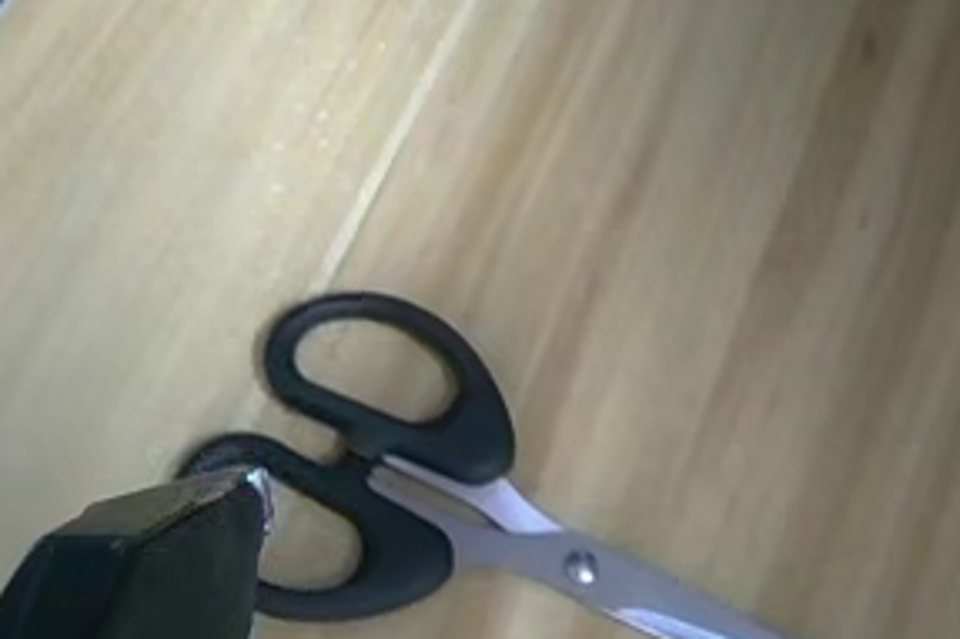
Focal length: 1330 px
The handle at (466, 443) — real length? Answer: 5.3 cm.
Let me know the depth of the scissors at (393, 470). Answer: 25.3 cm.
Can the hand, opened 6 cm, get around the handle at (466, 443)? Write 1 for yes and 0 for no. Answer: 1
